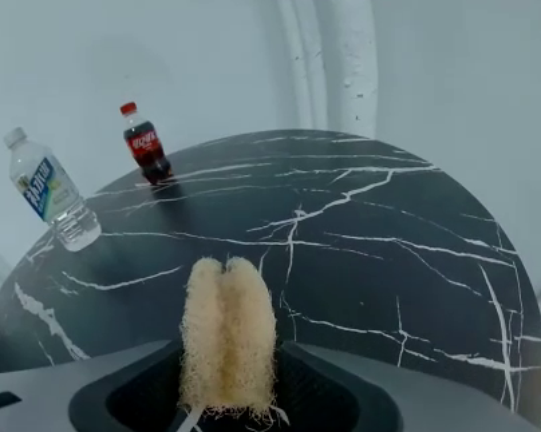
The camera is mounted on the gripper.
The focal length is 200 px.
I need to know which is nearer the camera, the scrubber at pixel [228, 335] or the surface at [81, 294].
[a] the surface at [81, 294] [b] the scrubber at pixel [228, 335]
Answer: [b]
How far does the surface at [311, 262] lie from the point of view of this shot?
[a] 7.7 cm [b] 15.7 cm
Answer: [b]
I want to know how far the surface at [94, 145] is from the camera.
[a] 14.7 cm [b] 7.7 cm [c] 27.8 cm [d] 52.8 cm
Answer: [d]
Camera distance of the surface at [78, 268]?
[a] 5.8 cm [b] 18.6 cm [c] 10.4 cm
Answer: [b]
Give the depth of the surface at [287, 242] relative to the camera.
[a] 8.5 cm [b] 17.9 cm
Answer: [b]
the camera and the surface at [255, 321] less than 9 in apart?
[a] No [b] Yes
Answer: [b]
